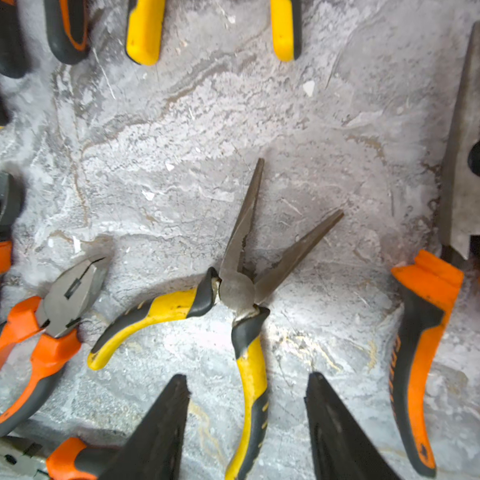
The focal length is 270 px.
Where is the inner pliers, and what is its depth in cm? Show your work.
Position in the image: (50, 314)
Edge pixels: (9, 313), (69, 359)
Apparent span = √((69 − 9)² + (359 − 313)²) = 76 px
Real span ≈ 4.3 cm
Depth = focal length × real span ÷ apparent span = 270 × 4.3 ÷ 76 = 15.3 cm
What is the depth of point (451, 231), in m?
0.102
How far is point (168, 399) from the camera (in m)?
0.079
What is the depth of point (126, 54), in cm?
13.1
